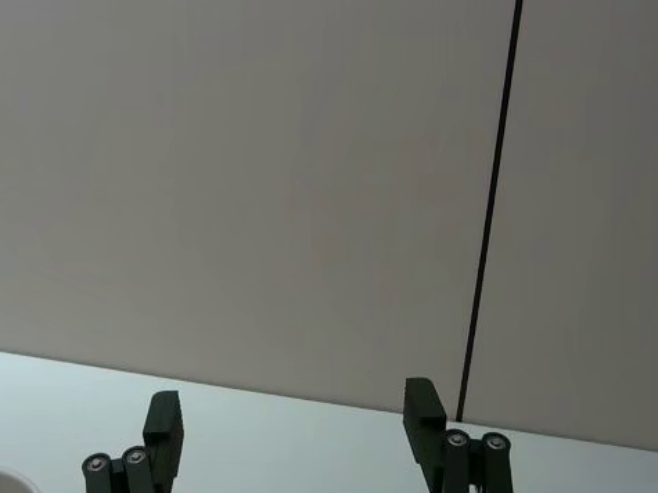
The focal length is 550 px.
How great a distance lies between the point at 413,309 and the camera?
0.406 meters

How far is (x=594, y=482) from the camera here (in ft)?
1.301

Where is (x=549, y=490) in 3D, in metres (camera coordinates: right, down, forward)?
(0.150, 0.168, 0.389)

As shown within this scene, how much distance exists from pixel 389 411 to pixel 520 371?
0.104m

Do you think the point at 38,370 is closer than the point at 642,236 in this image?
No

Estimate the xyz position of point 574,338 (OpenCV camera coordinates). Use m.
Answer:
(0.169, 0.064, 0.393)

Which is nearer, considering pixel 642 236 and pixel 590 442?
pixel 642 236

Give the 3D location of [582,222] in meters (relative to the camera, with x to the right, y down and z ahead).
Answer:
(0.161, -0.016, 0.364)

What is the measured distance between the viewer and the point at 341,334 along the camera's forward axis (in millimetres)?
425

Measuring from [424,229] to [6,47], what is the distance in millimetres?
342

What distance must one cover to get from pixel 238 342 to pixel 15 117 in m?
0.255

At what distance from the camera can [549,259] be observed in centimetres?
37.6

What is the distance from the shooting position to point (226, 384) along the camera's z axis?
18.21 inches

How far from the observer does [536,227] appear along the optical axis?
370 mm

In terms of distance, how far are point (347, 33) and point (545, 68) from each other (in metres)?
0.121

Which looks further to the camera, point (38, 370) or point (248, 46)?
point (38, 370)

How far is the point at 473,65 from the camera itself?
34.1 cm

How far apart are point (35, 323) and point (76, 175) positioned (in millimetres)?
157

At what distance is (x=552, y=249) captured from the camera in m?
0.374

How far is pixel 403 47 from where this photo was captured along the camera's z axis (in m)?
0.344

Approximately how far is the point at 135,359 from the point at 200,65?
26.2 centimetres
